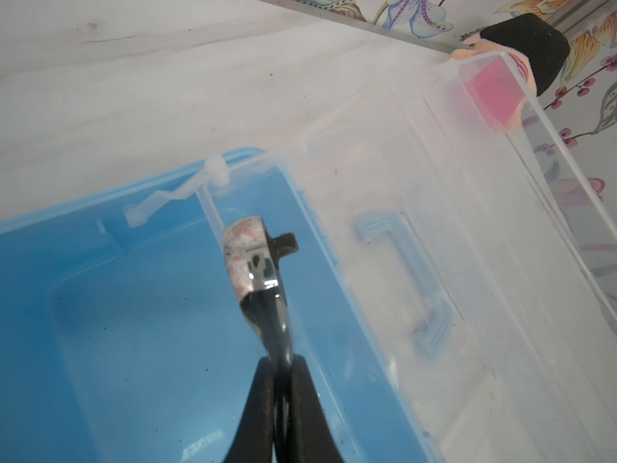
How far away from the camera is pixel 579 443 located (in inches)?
12.44

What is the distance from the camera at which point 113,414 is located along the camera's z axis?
0.140 m

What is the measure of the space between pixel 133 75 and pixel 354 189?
0.717ft

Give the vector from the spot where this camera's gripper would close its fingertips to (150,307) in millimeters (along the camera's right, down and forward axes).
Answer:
(-93, -2, 67)

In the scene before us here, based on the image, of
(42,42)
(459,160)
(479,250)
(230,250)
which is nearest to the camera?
(230,250)

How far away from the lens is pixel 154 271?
16.7cm

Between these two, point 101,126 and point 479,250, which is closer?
point 101,126

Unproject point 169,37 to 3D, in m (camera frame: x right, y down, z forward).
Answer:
(-0.128, -0.167, 0.222)

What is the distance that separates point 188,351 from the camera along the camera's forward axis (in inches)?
6.48

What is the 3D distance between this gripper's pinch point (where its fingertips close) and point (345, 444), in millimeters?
143

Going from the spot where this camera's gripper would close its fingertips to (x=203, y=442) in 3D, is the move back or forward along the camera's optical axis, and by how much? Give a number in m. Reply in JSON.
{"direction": "forward", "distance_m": 0.062}

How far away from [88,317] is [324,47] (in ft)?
1.106

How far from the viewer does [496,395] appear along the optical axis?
280 mm

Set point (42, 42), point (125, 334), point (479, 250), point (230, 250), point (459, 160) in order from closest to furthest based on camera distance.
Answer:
point (230, 250) → point (125, 334) → point (42, 42) → point (479, 250) → point (459, 160)

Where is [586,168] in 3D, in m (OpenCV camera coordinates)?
(0.450, -0.097, 0.471)

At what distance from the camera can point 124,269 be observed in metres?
0.160

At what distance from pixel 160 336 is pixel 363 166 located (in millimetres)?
236

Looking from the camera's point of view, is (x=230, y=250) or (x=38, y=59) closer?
(x=230, y=250)

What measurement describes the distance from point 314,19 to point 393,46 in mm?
123

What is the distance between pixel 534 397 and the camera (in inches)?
11.95

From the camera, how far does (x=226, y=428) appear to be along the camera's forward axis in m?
0.164

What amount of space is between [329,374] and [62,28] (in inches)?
12.84

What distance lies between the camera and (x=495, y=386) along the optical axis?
0.929 feet

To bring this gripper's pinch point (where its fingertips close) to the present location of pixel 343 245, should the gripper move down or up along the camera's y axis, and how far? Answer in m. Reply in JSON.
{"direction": "up", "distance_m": 0.037}

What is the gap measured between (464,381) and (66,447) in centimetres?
30.8

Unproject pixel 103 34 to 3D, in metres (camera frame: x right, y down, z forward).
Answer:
(-0.171, -0.154, 0.196)

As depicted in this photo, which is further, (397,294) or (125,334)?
(397,294)
